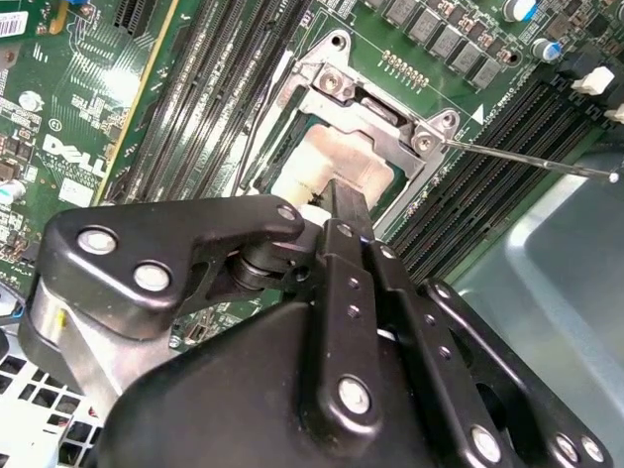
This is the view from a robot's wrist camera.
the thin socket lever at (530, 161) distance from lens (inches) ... 4.9
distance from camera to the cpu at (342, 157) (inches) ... 6.5
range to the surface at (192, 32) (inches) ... 5.6
